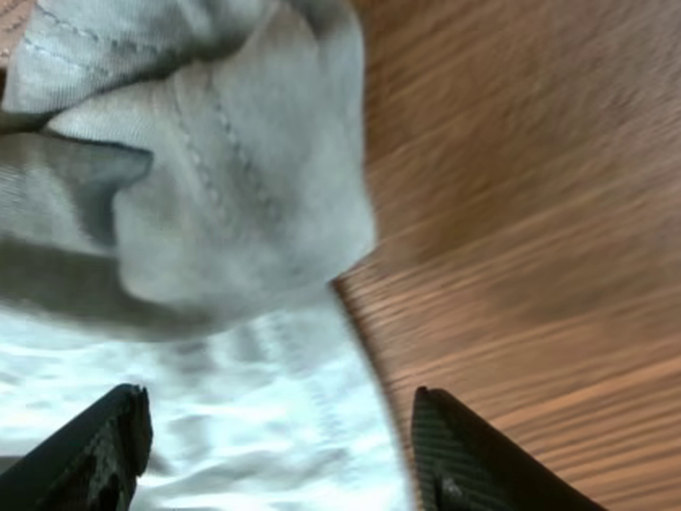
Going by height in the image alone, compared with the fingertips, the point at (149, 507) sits lower.
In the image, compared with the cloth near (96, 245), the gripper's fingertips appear lower.
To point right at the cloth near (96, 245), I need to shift 34 mm left and 25 mm up.
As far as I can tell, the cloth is 98 mm from the camera.
